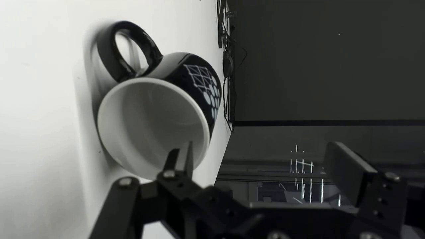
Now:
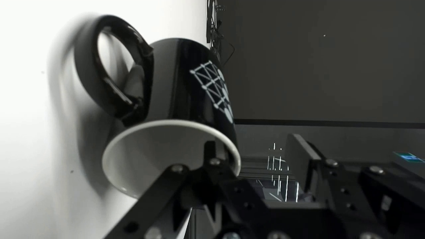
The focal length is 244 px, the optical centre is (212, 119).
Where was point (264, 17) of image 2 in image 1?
[276, 20]
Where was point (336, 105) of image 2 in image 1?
[355, 103]
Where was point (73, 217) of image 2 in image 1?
[100, 186]
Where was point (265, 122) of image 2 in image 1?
[282, 123]
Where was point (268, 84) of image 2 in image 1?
[283, 85]
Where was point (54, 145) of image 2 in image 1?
[85, 131]
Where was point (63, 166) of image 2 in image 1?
[92, 147]
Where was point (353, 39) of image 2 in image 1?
[368, 35]
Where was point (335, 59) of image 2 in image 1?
[351, 57]
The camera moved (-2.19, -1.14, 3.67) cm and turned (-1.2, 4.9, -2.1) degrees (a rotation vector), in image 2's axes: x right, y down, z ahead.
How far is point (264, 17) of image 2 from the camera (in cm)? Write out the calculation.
Same point in image 1: (276, 20)
Lens distortion: small
With the camera's turn undone = (276, 20) rotated by (1.2, -4.9, 2.1) degrees = (258, 18)
Parallax in x = 258 - 264 = -6 px, too small to triangulate
Depth: about 118.7 cm
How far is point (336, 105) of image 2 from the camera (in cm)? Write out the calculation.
Same point in image 1: (355, 103)
Lens distortion: small
With the camera's turn undone = (355, 103) rotated by (1.2, -4.9, 2.1) degrees = (329, 103)
Parallax in x = 329 - 336 = -7 px, too small to triangulate
Depth: about 132.6 cm
